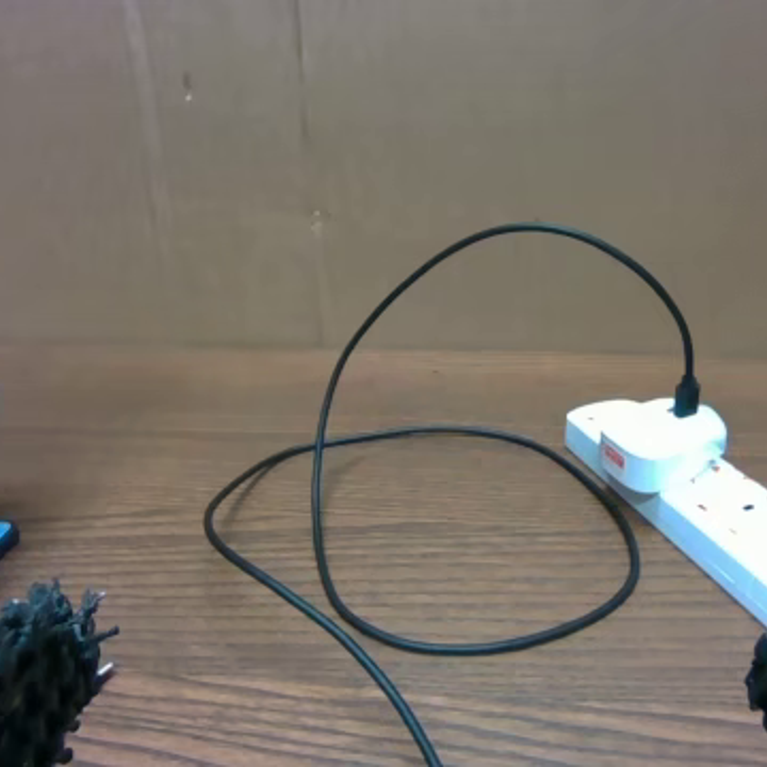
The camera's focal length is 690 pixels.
[request] What distance along the pointing axis separates the jaws from the white plug located at x=761, y=550?
[reply] Approximately 20.4 centimeters.
[request] Sideways adjustment for the white plug located at x=761, y=550?
[reply] Right 15.7 centimeters.
